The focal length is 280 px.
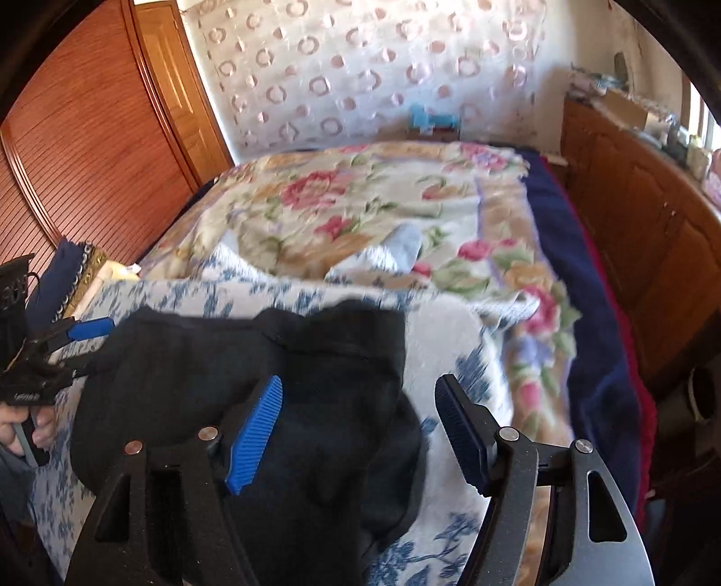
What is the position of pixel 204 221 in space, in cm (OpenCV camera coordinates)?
(-54.8, -30.8, 86.9)

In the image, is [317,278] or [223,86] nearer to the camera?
[317,278]

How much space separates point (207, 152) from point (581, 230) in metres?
2.151

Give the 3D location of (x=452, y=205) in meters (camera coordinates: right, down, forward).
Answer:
(0.249, -0.268, 0.681)

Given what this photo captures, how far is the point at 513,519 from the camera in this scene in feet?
0.131

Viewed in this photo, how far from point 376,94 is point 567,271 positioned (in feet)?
4.763

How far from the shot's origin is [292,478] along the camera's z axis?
0.371 ft

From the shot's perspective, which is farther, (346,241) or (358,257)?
(346,241)

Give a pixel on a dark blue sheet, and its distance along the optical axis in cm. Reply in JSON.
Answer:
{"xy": [581, 280], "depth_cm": 47.0}

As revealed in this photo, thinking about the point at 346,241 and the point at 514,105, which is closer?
the point at 346,241

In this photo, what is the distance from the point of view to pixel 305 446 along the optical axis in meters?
0.127

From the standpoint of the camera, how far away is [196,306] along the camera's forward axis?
0.788 ft

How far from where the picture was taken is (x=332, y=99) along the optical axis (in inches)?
53.86

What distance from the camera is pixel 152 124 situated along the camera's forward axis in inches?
28.58

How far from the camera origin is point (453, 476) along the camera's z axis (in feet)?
0.404

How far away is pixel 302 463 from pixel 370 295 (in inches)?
5.19

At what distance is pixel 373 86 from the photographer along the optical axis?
1260 mm

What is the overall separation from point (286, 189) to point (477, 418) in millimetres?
1012
